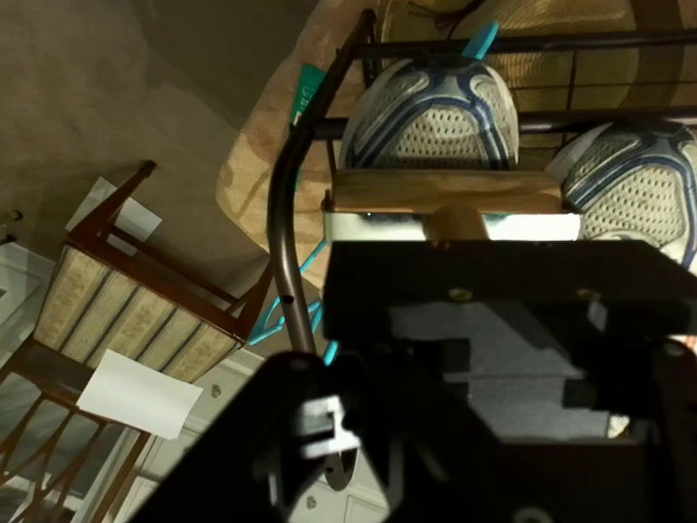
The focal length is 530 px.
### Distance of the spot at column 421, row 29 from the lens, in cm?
I'd estimate 56.3 centimeters.

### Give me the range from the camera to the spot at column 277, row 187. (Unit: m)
Roughly 0.287 meters.

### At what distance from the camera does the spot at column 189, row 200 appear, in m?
Its depth is about 1.759 meters.

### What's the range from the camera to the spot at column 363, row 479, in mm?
Around 1885 millimeters.

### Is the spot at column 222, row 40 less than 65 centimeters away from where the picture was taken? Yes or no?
No

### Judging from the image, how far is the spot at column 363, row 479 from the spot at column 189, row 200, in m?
It comes to 1.122 meters.

